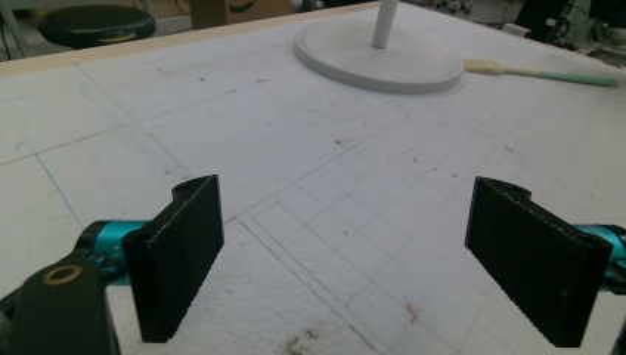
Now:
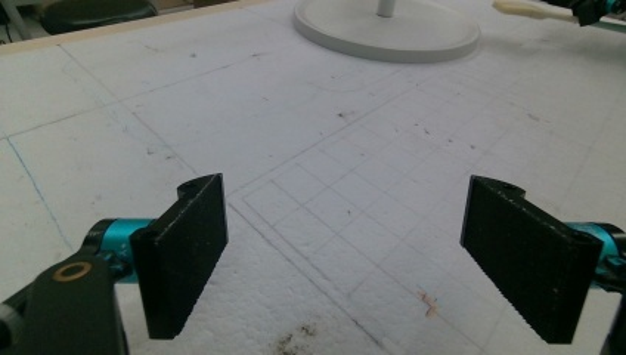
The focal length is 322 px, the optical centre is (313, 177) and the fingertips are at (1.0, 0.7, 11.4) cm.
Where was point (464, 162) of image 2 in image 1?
[447, 189]
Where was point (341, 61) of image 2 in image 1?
[339, 89]
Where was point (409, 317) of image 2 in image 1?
[397, 324]
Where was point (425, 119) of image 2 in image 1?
[414, 148]
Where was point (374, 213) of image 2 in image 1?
[367, 233]
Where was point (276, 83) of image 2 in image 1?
[280, 109]
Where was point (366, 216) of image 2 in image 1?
[361, 236]
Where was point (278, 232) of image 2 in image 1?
[284, 249]
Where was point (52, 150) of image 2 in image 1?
[78, 167]
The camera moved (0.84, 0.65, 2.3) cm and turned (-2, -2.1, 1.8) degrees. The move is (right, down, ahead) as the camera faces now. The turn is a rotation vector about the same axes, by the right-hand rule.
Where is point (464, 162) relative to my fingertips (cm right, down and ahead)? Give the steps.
Same point in image 1: (447, 189)
Lens distortion: small
Without the rotation = (447, 189) rotated by (2, 2.1, -1.8) degrees = (461, 173)
Shift in y = 173 - 162 = 11 px
Pixels from centre = 173 - 177 = -4 px
Depth = (focal length * move down - pixels from centre * move ahead) / shift = (322 * 0.65 - (-4) * 2.3) / 11 = (209.3 - (-9.2)) / 11 = 218.5 / 11 = 19.9 cm
Right of the camera = (x - centre x) * depth / focal length = (464 - 313) * 19.9 / 322 = 9.3 cm
Down from the camera = (y - centre y) * depth / focal length = (162 - 177) * 19.9 / 322 = -0.9 cm
Offset = (right, down, depth) - fingertips = (9.3, -0.9, 19.9) - (1.0, 0.7, 11.4) = (8.3, -1.6, 8.5) cm
Would closing now pinch that exact spot? no
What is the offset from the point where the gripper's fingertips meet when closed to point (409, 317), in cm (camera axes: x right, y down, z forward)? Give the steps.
Same point in image 1: (397, 324)
Lens distortion: small
Without the rotation = (397, 324) rotated by (2, 2.1, -1.8) degrees = (413, 309)
Shift in y = 309 - 317 = -8 px, too small to triangulate
Depth by eye ~ 12.3 cm
Right of the camera = (x - centre x) * depth / focal length = (409 - 313) * 12.3 / 322 = 3.7 cm
Down from the camera = (y - centre y) * depth / focal length = (317 - 177) * 12.3 / 322 = 5.3 cm
Offset = (right, down, depth) - fingertips = (3.7, 5.3, 12.3) - (1.0, 0.7, 11.4) = (2.7, 4.6, 0.9) cm
Would closing now pinch that exact spot? no
